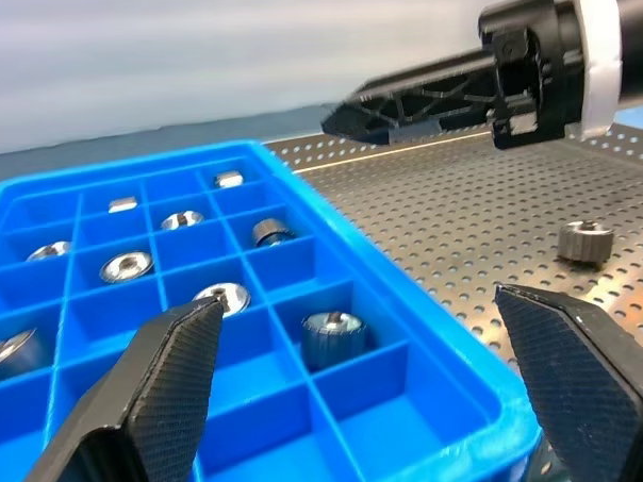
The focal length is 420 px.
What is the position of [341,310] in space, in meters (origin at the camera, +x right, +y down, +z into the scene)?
(0.012, 0.043, 0.257)

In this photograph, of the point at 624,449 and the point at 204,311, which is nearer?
the point at 624,449

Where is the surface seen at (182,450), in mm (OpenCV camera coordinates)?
(-26, 39, 76)

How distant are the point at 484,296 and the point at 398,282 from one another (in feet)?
0.380

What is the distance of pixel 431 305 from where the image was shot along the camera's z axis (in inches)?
7.76

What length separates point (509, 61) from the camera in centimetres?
15.5

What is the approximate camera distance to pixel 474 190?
0.458 meters

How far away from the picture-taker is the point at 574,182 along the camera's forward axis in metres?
0.464

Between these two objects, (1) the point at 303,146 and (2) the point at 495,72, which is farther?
(1) the point at 303,146

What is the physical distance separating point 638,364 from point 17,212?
42.0cm

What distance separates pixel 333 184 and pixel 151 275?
275mm

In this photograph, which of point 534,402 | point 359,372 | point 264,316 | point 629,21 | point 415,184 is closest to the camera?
point 534,402

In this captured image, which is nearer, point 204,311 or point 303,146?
point 204,311

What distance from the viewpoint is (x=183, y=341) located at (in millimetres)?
79

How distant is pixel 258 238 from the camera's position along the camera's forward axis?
0.316m

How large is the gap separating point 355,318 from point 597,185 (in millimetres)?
366

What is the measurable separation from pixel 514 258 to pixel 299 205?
180 millimetres

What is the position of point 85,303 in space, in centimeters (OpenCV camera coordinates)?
(-14.4, 3.8, 25.2)

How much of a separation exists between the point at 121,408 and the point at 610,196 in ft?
1.629

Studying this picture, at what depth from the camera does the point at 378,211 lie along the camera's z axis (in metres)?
0.424

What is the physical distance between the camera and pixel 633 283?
307 millimetres

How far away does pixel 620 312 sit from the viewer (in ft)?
0.932

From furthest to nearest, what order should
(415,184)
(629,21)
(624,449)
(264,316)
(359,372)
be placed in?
(415,184)
(264,316)
(359,372)
(629,21)
(624,449)
